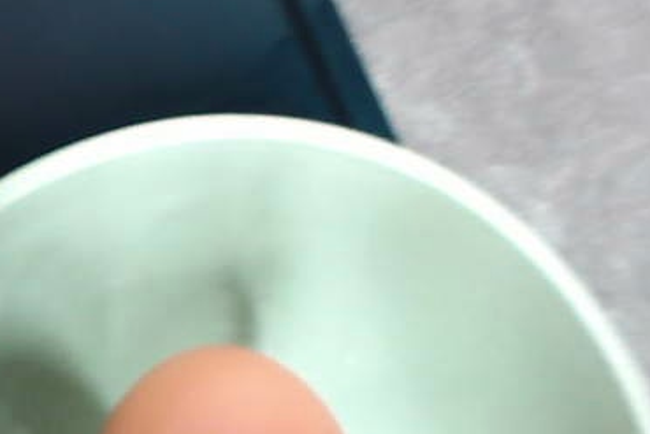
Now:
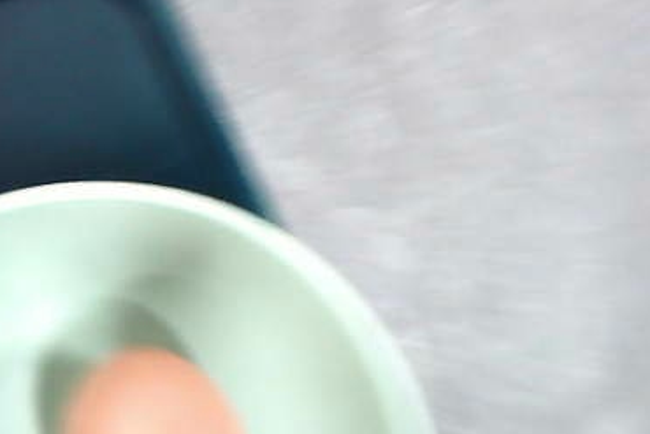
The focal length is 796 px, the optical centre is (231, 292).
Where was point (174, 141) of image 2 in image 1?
[284, 76]
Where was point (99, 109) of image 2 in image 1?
[194, 33]
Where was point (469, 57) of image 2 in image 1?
out of view
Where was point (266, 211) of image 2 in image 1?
hidden
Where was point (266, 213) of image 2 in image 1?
hidden
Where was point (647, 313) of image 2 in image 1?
out of view
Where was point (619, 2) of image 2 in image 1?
out of view
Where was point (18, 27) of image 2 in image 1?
out of view
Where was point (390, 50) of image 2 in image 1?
out of view
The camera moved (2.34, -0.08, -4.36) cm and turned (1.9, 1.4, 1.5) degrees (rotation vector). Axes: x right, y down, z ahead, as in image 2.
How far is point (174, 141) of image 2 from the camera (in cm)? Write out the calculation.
In image 1: (284, 76)
Lens distortion: small
With the camera's turn undone = (284, 76) rotated by (-1.9, -1.4, -1.5) degrees = (259, 103)
Shift in x = 259 - 174 = 85 px
Pixels from centre = 259 - 231 = 28 px
Depth = (focal length * move right - pixels from centre * move ahead) / shift = (796 * 2.34 - 28 * (-4.36)) / 85 = (1862.64 - (-122.08)) / 85 = 1984.72 / 85 = 23.3 cm
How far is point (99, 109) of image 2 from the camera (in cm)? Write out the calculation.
In image 1: (194, 33)
Lens distortion: small
With the camera's turn undone = (194, 33) rotated by (-1.9, -1.4, -1.5) degrees = (169, 63)
Shift in x = 169 - 99 = 70 px
Pixels from centre = 169 - 231 = -62 px
Depth = (focal length * move right - pixels from centre * move ahead) / shift = (796 * 2.34 - (-62) * (-4.36)) / 70 = (1862.64 - 270.32) / 70 = 1592.32 / 70 = 22.7 cm
